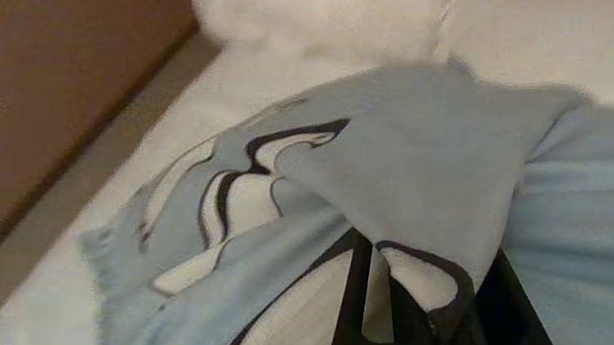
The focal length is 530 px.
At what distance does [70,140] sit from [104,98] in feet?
0.626

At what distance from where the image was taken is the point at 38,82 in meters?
1.621

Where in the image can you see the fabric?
(413, 146)

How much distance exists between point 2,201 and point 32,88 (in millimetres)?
320

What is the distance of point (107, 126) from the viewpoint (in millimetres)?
1876

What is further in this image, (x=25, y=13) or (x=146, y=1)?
(x=146, y=1)

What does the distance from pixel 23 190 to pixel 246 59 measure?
919 millimetres

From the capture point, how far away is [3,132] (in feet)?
5.053

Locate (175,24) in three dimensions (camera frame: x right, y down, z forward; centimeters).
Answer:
(-48.3, -55.4, 214.4)

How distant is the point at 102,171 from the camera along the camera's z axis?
1.752 m

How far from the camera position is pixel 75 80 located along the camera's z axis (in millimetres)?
1735

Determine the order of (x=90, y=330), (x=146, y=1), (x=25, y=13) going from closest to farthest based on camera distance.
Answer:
(x=90, y=330)
(x=25, y=13)
(x=146, y=1)

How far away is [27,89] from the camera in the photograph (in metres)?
1.590

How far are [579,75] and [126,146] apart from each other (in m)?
1.489

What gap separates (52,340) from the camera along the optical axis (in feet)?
2.115

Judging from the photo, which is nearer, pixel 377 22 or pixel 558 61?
pixel 558 61

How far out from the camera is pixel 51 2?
1.632m

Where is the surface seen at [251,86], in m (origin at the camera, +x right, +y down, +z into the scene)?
(-0.095, -0.150, 0.984)
